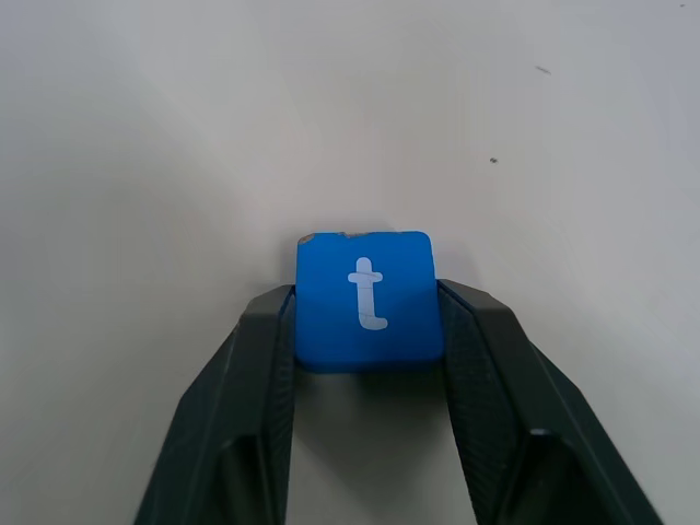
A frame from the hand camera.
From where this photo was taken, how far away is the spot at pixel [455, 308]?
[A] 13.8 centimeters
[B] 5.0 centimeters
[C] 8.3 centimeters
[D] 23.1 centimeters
C
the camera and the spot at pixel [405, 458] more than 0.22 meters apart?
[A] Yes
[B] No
B
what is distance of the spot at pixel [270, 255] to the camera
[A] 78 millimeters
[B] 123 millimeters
B
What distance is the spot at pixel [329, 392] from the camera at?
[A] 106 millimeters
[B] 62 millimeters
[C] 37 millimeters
A
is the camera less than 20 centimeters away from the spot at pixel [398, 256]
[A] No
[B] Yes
B
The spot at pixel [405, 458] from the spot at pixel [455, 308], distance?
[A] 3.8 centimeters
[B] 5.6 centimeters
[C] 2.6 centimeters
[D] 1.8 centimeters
A
